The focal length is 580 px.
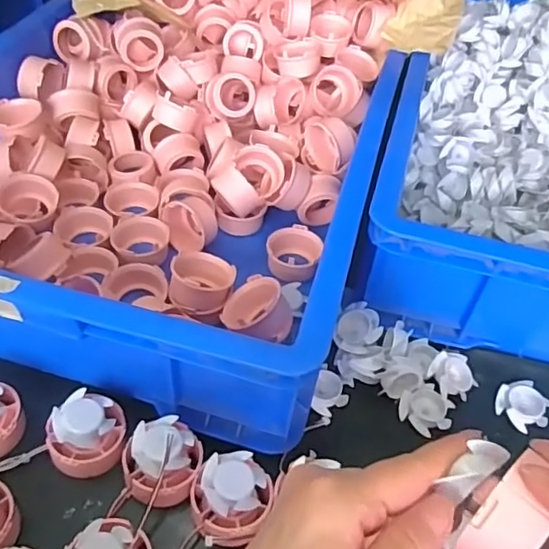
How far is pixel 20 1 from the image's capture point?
0.775 meters

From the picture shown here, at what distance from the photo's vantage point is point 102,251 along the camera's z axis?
52.2cm

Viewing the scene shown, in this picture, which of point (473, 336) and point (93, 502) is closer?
point (93, 502)

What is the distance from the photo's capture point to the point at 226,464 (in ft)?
1.240

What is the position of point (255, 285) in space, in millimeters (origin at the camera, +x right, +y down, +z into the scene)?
(-16, 9, 477)

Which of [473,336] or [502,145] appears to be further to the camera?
[502,145]

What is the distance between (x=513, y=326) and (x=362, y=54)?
0.356 meters

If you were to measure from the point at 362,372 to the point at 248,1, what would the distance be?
0.475 m

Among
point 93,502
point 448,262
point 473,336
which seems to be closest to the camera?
point 93,502

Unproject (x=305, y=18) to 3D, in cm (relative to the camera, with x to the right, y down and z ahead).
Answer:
(3.3, -28.1, 63.7)

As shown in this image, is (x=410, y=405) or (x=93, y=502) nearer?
(x=93, y=502)

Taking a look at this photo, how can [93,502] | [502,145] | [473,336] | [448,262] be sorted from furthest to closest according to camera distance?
[502,145], [473,336], [448,262], [93,502]

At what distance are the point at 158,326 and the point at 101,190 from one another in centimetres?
26.9

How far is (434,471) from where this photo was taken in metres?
0.238

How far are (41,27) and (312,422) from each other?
51.1 cm

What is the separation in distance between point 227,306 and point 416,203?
0.250 m

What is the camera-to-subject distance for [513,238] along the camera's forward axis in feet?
1.830

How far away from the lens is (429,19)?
25.22 inches

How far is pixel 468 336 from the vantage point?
1.618 ft

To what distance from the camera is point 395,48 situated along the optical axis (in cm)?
63.6

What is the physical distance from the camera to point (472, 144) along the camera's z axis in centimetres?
61.7

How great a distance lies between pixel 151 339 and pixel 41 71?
1.216 feet

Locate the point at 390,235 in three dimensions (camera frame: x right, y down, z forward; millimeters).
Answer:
(87, -29, 437)
